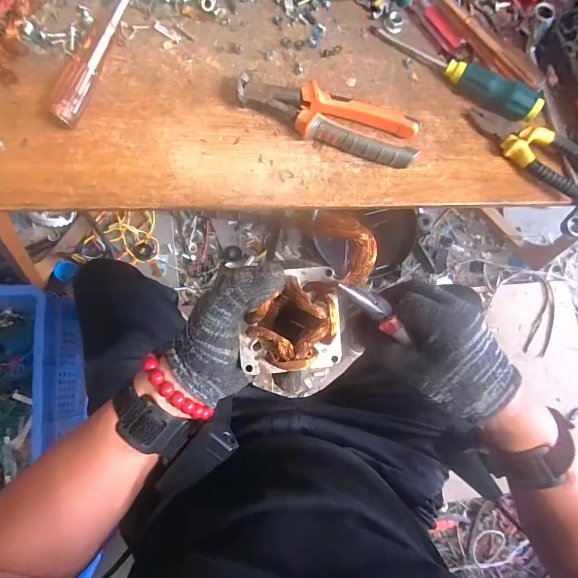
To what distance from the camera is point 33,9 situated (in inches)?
14.52

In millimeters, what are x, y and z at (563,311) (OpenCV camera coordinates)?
(905, 75, 1211)

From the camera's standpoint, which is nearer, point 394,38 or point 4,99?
point 4,99

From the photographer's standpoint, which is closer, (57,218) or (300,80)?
(300,80)

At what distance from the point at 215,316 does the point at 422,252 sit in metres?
1.032

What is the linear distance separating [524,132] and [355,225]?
11.47 inches

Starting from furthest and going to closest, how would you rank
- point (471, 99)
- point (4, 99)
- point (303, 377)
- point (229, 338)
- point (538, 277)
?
point (538, 277), point (303, 377), point (471, 99), point (4, 99), point (229, 338)

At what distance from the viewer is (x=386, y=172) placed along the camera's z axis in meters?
0.397

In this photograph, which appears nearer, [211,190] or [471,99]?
[211,190]

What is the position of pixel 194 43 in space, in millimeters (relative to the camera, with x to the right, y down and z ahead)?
(-103, -266, 396)

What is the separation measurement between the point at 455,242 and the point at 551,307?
0.373 m

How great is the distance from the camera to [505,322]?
116.2cm

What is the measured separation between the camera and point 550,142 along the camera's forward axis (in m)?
0.408

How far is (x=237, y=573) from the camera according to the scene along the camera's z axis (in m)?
0.218

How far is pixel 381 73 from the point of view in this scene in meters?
0.415

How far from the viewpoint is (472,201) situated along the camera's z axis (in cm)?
40.8

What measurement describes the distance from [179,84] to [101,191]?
14.2 cm

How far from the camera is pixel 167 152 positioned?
368mm

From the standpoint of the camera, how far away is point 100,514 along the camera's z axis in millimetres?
268

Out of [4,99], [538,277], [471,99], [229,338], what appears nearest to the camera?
[229,338]

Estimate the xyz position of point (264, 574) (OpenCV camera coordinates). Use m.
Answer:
(-0.016, 0.182, 0.219)

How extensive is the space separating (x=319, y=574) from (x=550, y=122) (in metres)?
0.512

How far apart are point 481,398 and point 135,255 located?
0.973m
